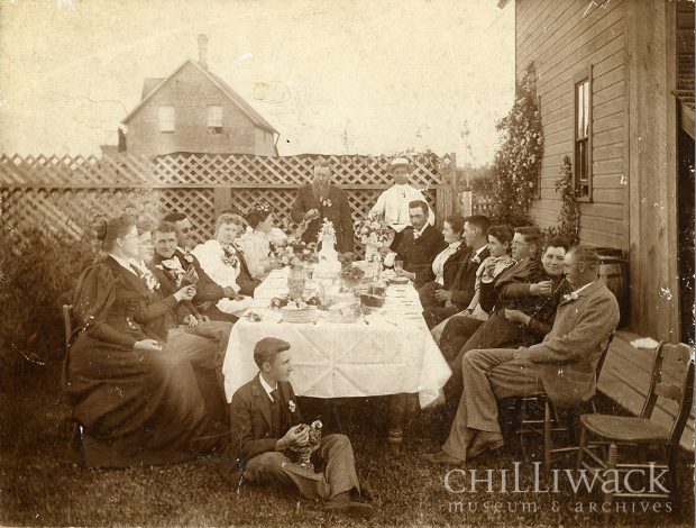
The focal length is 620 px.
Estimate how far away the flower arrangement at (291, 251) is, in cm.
394.7
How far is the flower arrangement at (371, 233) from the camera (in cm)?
462.9
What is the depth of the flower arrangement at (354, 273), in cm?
400.0
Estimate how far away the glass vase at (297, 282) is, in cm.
372.6
